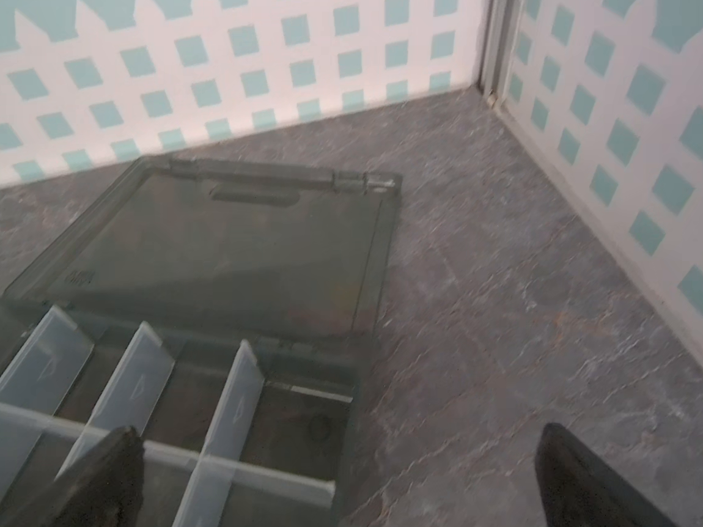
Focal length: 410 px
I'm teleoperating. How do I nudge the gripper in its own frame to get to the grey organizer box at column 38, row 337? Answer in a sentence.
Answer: In the gripper's own frame, the offset from the fingertips to the grey organizer box at column 38, row 337 is 20.8 cm left, 10.1 cm down and 15.5 cm forward.
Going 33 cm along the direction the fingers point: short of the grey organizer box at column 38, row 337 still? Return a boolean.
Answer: False
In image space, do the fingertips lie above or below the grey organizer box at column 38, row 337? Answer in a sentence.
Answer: In the picture, the fingertips are below the grey organizer box at column 38, row 337.
